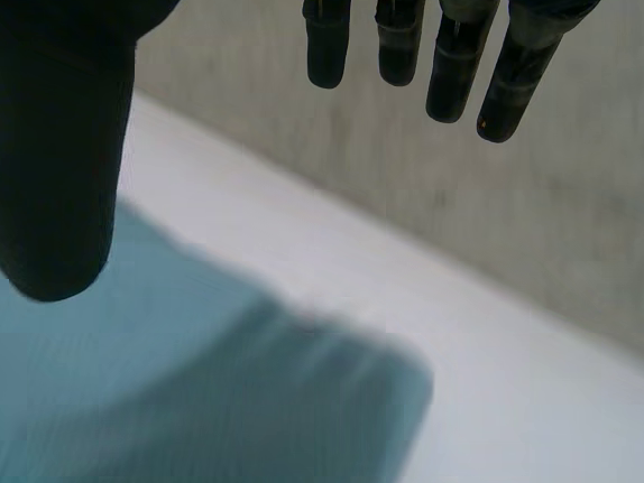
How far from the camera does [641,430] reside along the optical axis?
1.473 feet

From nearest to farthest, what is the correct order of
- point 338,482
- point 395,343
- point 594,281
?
point 338,482, point 395,343, point 594,281

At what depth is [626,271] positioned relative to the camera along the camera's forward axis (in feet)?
1.818

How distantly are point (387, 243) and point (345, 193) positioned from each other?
4.48 inches

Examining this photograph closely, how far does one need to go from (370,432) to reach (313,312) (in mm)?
125

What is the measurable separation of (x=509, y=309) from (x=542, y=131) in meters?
0.228

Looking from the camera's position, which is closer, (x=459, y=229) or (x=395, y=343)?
(x=395, y=343)

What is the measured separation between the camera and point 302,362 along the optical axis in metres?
0.386

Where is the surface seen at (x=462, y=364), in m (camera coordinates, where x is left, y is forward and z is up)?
(-0.141, 0.447, -0.124)

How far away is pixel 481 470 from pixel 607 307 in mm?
339

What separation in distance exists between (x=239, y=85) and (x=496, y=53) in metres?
0.375

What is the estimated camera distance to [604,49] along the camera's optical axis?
51.4cm

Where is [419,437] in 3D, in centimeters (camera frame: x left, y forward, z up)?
(-7.8, 35.8, -15.9)

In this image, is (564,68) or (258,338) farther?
(564,68)

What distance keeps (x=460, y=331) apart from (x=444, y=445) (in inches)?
6.25

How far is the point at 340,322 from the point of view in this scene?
43.7 centimetres

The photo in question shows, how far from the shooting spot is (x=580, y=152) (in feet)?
1.788

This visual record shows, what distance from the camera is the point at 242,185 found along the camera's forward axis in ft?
1.940

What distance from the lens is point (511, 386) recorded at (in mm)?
446

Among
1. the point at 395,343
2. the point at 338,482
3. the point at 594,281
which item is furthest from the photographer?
the point at 594,281

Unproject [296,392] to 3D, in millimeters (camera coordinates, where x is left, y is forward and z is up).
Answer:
(21, 360, -123)

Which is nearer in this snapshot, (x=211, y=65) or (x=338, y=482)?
(x=338, y=482)

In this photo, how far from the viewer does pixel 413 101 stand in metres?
0.603
